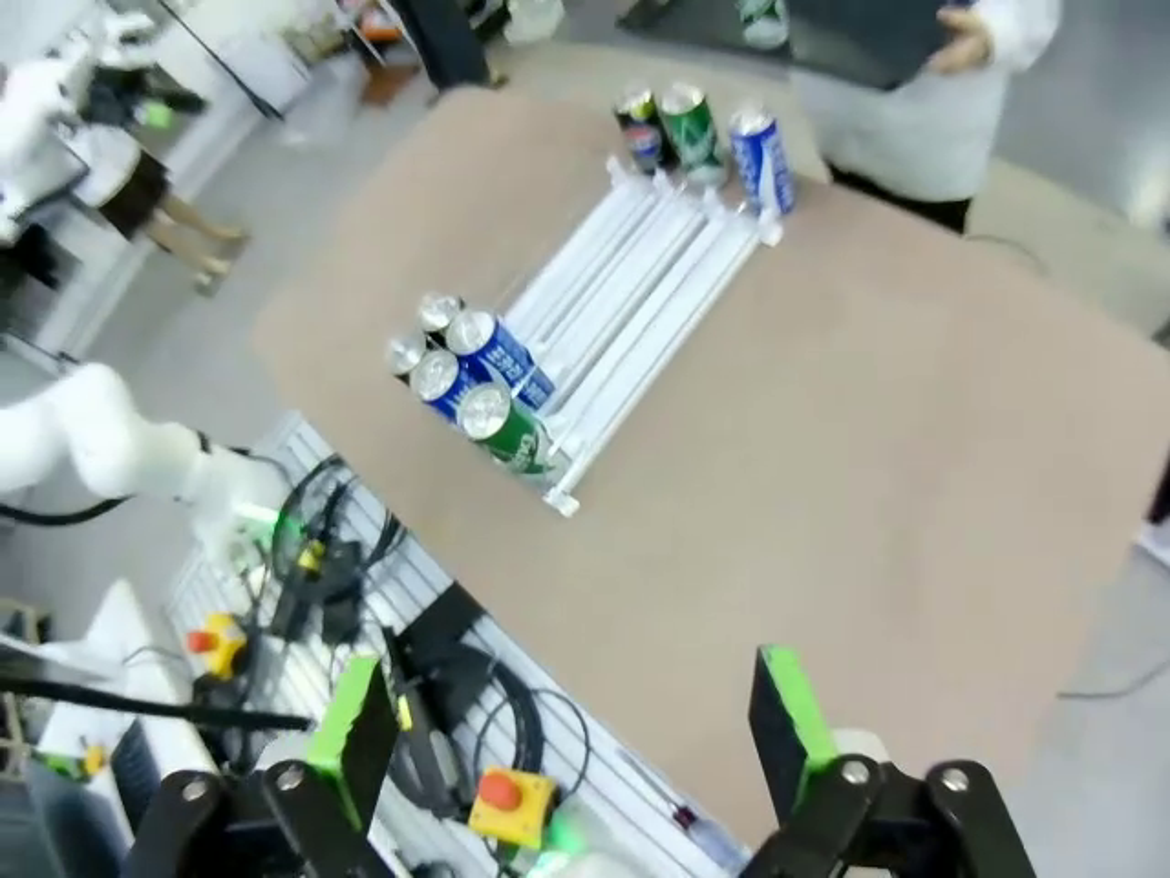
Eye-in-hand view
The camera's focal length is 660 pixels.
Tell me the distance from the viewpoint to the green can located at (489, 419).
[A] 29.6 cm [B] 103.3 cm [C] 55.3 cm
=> [C]
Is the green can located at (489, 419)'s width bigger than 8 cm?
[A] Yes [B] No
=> [B]
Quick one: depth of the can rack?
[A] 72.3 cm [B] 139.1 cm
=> [A]
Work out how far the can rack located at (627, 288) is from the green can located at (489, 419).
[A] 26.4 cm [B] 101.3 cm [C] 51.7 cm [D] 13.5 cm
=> [A]
